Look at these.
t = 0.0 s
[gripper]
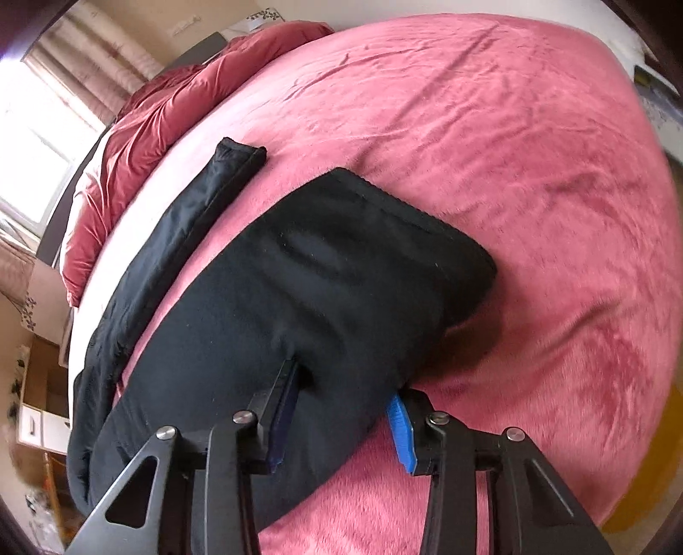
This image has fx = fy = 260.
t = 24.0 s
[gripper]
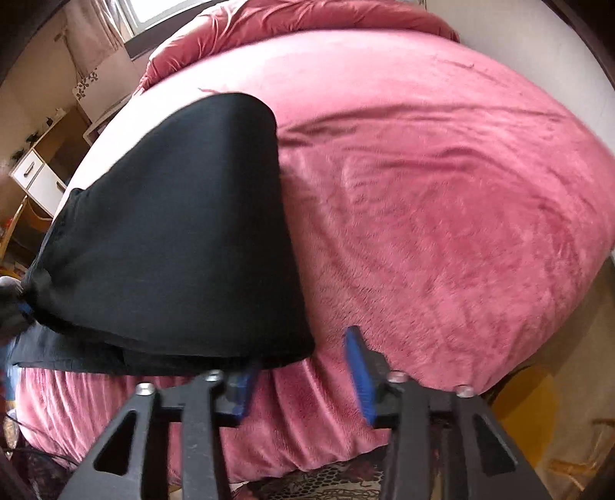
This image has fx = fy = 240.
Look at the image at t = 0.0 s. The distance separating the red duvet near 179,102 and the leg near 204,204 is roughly 84.6 centimeters.
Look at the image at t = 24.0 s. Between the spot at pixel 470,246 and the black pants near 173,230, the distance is 16.7 centimeters.
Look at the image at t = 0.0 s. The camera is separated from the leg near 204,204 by 21.4 centimeters.
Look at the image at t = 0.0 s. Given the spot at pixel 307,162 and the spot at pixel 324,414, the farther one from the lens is the spot at pixel 307,162.
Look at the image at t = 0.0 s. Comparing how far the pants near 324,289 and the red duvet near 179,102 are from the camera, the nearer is the pants.
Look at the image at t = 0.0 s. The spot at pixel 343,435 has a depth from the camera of 9.5 centimeters.
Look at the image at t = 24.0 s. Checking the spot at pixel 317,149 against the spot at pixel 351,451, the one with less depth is the spot at pixel 351,451.
